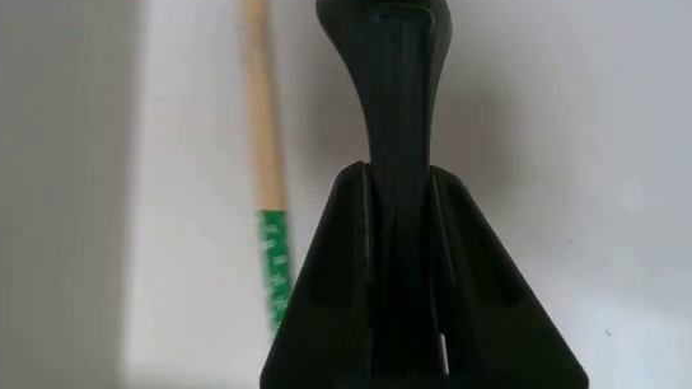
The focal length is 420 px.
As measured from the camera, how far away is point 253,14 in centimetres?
22.8

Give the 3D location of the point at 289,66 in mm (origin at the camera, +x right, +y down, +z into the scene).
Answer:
(-31, -70, 228)

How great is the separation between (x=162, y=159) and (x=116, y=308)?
91 millimetres

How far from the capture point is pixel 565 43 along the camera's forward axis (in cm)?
19.1

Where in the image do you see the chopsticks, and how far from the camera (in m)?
(261, 191), 0.232 m

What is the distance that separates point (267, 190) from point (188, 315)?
0.09m

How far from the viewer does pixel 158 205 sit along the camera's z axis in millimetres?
245

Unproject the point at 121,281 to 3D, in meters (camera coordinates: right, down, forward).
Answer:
(-0.130, 0.051, 0.246)

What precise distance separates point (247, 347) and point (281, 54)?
16.7 centimetres

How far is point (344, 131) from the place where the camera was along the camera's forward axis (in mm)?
221

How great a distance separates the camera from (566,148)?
0.19 metres

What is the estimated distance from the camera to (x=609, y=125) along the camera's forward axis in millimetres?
188

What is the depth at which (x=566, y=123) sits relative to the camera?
19.3 centimetres

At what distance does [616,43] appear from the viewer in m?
0.18

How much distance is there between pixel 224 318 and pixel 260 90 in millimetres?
132

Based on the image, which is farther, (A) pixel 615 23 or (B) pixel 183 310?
(B) pixel 183 310

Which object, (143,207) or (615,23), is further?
(143,207)
